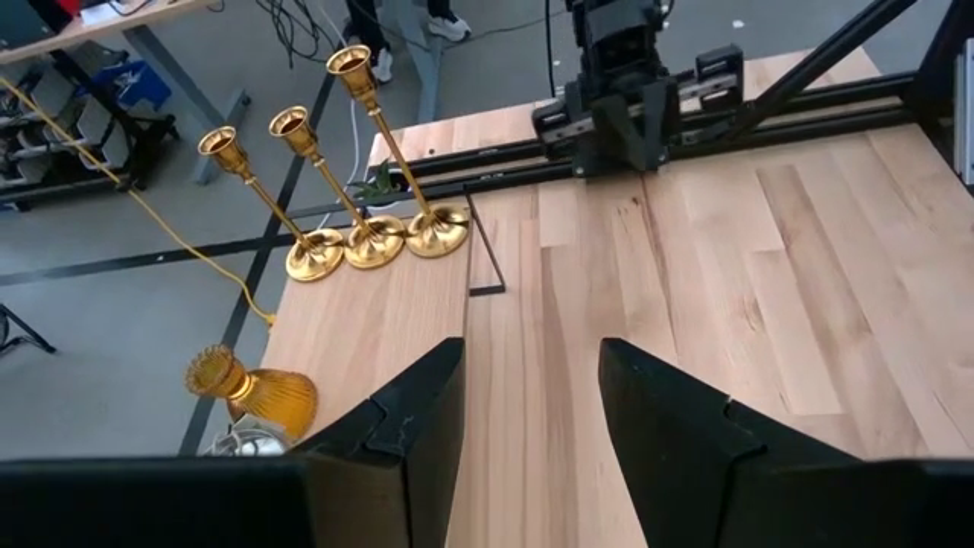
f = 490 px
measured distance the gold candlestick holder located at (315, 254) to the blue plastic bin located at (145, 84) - 308 cm.
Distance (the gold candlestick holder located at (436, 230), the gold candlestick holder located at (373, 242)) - 7 cm.
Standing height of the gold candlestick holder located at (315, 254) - 29 cm.
